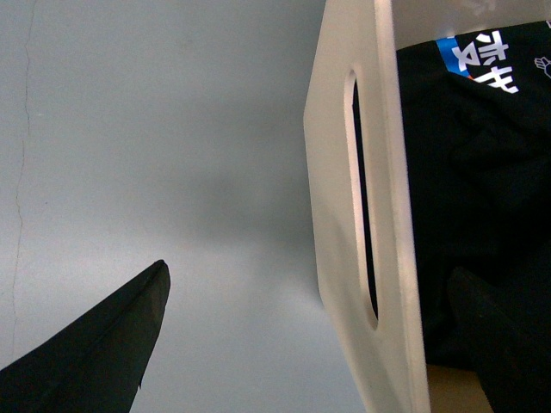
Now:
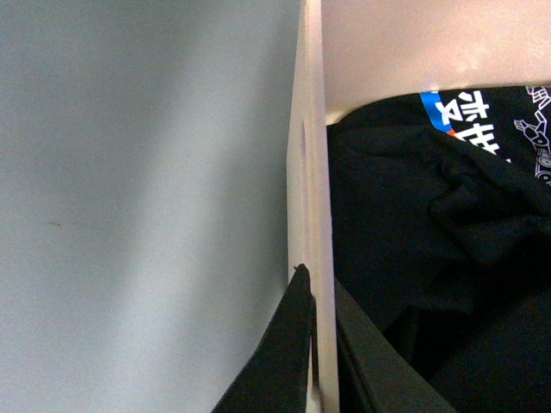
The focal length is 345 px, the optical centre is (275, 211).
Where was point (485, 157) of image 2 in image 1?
[506, 100]
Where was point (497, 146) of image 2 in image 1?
[516, 89]
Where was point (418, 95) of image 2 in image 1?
[434, 43]
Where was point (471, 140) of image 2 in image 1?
[490, 84]
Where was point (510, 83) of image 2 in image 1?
[530, 20]
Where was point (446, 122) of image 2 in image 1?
[463, 68]
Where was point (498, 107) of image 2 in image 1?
[518, 47]
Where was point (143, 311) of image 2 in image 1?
hidden
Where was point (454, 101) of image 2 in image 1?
[471, 44]
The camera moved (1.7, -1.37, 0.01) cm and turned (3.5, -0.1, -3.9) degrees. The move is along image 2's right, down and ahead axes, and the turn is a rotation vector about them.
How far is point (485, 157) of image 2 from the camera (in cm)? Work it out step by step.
Same point in image 1: (506, 100)
Lens distortion: small
With the camera's turn undone = (506, 100) rotated by (-3.5, 0.1, 3.9) degrees = (509, 138)
Shift in x = 509 - 485 = 24 px
Pixels from centre = 509 - 275 = 234 px
Depth = (focal length · move right - pixels from centre · move ahead) / shift = (345 · 1.7 - 234 · 0.01) / 24 = (586.5 - 2.34) / 24 = 584.16 / 24 = 24.3 cm
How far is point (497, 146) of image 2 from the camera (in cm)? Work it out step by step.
Same point in image 1: (516, 89)
Lens distortion: small
With the camera's turn undone = (516, 89) rotated by (-3.5, 0.1, 3.9) degrees = (519, 128)
Shift in x = 519 - 497 = 22 px
Pixels from centre = 519 - 275 = 244 px
Depth = (focal length · move right - pixels from centre · move ahead) / shift = (345 · 1.7 - 244 · 0.01) / 22 = (586.5 - 2.44) / 22 = 584.06 / 22 = 26.5 cm
